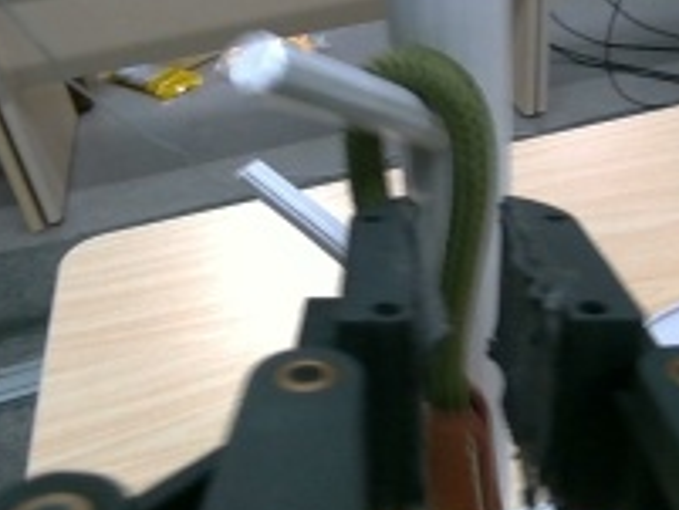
**How far would I have to move to get from the pegs at [315, 82] to the orange-brown tag at [461, 467] in a straight line? In cm, please. Return JSON.**
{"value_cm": 6.6}

**From this vantage point, how far off is point [677, 211]? In cm, please. Return JSON.**
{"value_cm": 40.1}

**Of the orange-brown tag at [461, 467] and the pegs at [315, 82], which has the smaller depth? Return JSON.**
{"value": "pegs"}

**How far back from the lens is point [498, 211]? In cm, please. Return JSON.**
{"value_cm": 10.2}

